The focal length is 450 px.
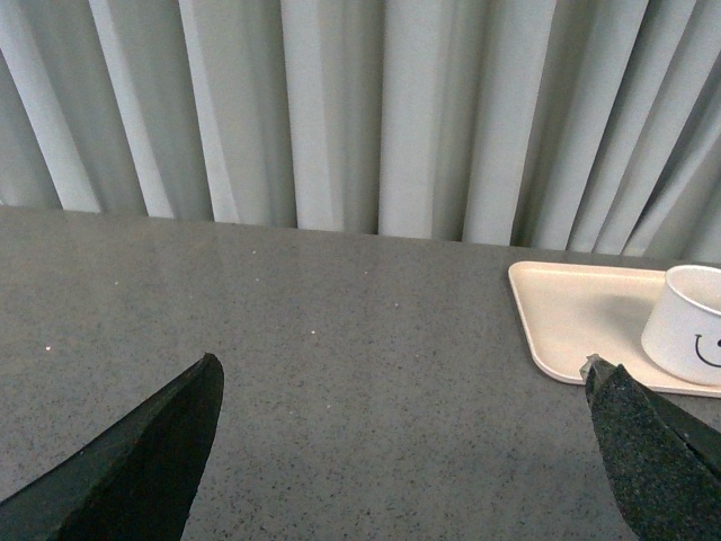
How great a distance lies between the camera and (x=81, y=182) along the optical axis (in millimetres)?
720

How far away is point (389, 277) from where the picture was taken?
597 millimetres

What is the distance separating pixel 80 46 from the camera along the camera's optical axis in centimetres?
61.1

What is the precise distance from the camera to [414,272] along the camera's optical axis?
0.610 metres

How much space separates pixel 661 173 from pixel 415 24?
38.3 centimetres

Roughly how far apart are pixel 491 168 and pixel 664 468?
585 millimetres

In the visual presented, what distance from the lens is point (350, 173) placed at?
66.9 cm

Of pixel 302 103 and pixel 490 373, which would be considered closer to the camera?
pixel 490 373

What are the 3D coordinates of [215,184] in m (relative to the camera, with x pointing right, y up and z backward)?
(-0.218, 0.140, -0.681)

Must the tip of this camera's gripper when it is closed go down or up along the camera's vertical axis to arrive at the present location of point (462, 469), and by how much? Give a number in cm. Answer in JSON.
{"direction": "down", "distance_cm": 12.7}

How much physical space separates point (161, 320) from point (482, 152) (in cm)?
46.3

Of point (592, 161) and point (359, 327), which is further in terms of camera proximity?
point (592, 161)

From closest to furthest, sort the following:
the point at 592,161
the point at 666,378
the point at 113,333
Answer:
1. the point at 666,378
2. the point at 113,333
3. the point at 592,161

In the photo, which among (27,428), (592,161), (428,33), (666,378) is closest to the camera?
(27,428)

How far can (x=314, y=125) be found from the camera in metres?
0.608

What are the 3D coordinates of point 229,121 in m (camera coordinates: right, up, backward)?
(-0.179, 0.214, -0.616)

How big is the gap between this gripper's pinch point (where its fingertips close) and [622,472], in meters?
0.048

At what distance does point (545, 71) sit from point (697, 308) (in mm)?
329

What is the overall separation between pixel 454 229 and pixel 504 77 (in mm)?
237

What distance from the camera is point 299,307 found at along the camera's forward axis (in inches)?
20.97

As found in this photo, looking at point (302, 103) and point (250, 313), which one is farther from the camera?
point (302, 103)

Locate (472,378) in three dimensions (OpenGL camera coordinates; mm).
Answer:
(109, -98, -433)

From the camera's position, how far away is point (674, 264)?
25.24 inches

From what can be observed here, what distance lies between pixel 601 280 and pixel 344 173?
1.260ft

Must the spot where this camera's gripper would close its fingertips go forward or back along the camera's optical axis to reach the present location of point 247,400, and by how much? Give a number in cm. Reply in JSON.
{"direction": "forward", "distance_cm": 30.2}

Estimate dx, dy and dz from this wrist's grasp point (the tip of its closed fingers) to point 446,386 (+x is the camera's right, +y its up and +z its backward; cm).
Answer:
(7.3, -8.1, -32.2)

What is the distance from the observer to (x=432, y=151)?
61.9 cm
